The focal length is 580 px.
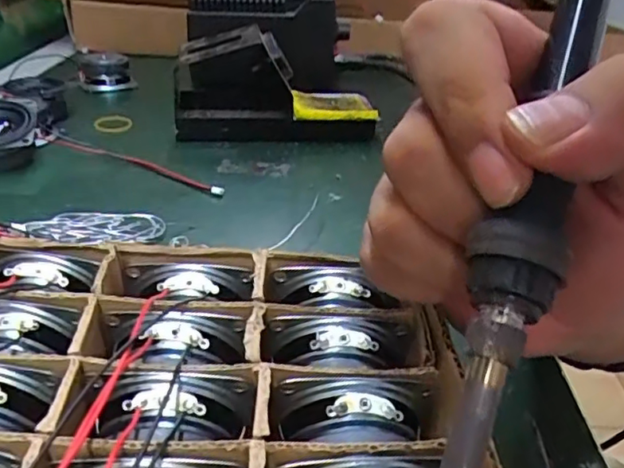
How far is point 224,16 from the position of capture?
524mm

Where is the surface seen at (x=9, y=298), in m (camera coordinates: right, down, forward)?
(-0.099, 0.021, 0.191)

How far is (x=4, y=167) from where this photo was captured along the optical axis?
39.1cm

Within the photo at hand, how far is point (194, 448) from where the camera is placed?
14.7 centimetres

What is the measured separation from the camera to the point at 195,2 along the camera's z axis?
0.542 meters

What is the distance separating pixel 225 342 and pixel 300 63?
48.3 centimetres

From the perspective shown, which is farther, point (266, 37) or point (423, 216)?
point (266, 37)

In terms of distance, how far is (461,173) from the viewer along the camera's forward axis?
0.461 ft

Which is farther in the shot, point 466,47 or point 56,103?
point 56,103

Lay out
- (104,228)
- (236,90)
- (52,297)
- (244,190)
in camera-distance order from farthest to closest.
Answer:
(236,90)
(244,190)
(104,228)
(52,297)

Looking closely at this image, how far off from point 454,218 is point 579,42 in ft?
0.180

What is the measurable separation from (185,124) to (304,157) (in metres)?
0.095

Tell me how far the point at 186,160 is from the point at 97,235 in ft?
0.426

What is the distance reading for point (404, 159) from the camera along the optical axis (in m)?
0.147

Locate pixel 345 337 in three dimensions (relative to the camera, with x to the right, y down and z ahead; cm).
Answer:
(1.1, 3.4, 19.3)

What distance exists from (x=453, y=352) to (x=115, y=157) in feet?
1.007

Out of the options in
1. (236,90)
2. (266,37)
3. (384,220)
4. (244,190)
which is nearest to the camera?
(384,220)

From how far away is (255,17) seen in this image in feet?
1.760

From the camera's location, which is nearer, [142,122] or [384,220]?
[384,220]

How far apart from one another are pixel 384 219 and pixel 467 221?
2.3 centimetres

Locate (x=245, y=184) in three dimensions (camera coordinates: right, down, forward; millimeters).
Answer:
(-46, -34, 404)

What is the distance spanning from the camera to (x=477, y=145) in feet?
0.439

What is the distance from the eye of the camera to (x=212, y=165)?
0.424 m
